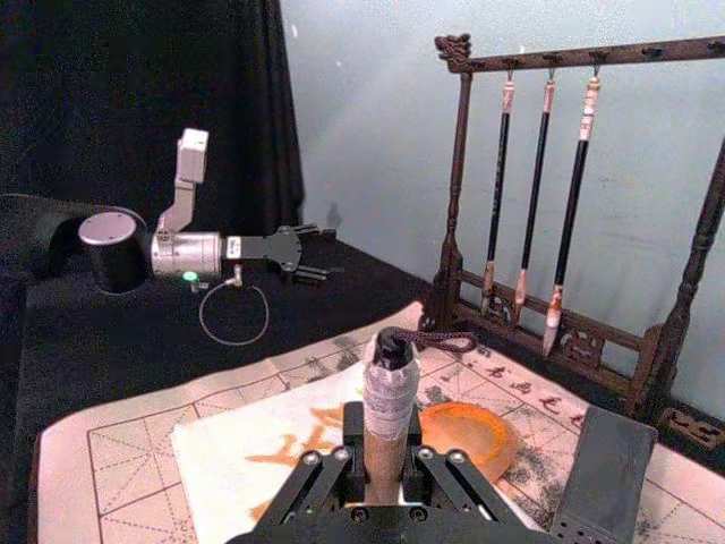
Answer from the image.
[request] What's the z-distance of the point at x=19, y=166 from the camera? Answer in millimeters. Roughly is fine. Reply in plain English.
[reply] Approximately 846 millimetres.
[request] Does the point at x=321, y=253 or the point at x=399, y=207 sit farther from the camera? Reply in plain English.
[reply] I'd go with the point at x=321, y=253.
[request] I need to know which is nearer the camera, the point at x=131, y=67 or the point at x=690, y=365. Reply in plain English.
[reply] Should be the point at x=690, y=365.
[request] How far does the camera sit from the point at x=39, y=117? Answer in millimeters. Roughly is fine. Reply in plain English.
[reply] Around 845 millimetres.
